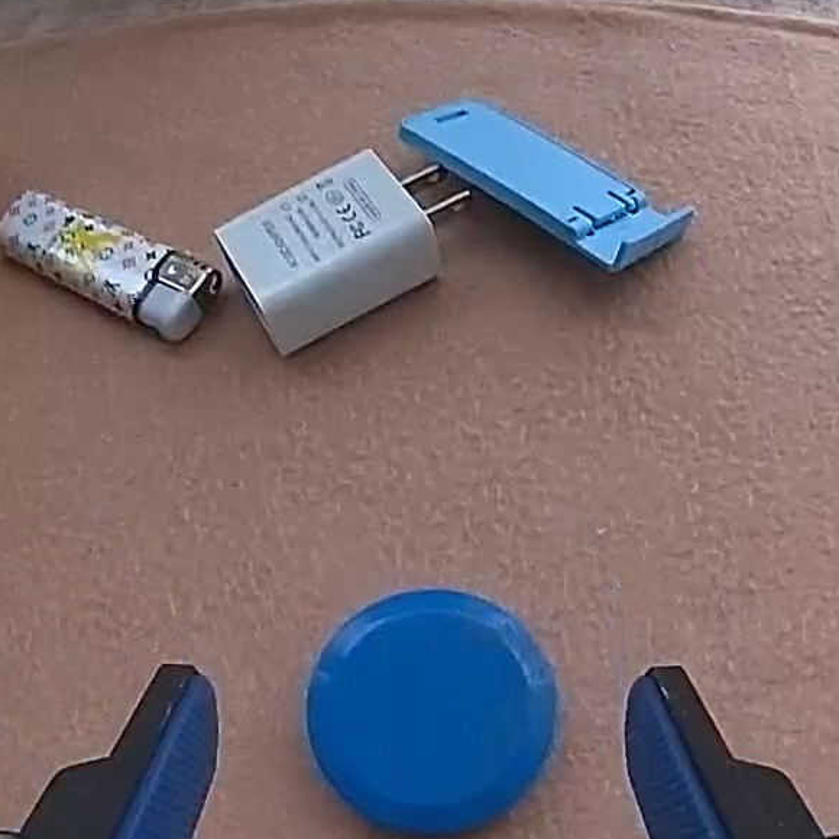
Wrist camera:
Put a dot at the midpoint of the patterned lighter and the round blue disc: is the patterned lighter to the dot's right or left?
Left.
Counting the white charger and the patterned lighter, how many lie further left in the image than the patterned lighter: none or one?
None.
